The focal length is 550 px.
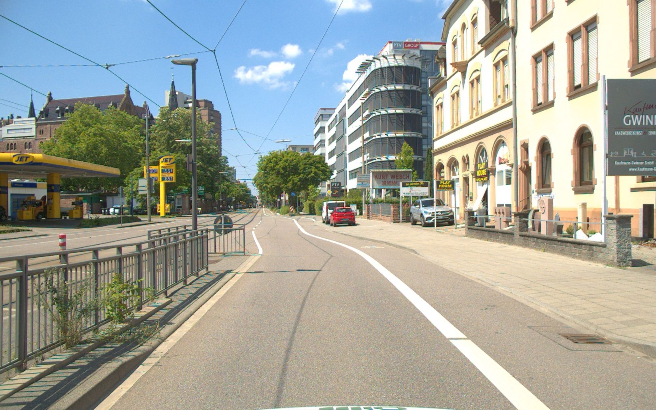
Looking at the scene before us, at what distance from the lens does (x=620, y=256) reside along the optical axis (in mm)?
11978

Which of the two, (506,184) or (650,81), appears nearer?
(650,81)

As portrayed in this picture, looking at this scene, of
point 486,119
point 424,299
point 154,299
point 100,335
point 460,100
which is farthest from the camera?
point 460,100

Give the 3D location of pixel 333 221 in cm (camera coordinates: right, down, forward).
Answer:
(1, 148, 4334)

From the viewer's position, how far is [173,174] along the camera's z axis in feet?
246

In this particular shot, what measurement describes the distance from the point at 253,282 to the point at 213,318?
3510mm

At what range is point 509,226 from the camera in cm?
2128

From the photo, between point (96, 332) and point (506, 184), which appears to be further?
point (506, 184)

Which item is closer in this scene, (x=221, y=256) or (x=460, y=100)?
(x=221, y=256)

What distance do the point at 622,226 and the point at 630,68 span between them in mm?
4844

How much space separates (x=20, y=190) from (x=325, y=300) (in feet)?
244

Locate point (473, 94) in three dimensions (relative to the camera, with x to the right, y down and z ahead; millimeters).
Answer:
(8075, -5923, 31836)

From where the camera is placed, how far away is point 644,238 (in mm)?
13700

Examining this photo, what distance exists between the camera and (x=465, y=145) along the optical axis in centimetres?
3293

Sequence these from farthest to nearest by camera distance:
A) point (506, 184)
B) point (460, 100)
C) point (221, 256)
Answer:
1. point (460, 100)
2. point (506, 184)
3. point (221, 256)

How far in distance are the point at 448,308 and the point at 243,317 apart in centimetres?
305

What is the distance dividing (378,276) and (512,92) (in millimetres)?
16866

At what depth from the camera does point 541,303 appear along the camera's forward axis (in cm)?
871

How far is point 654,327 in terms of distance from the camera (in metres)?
6.65

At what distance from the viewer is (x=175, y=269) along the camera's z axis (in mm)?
9769

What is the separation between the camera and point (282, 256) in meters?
16.7

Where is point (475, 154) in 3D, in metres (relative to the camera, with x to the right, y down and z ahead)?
(8.03, -2.55, 31.20)

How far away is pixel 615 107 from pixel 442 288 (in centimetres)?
671
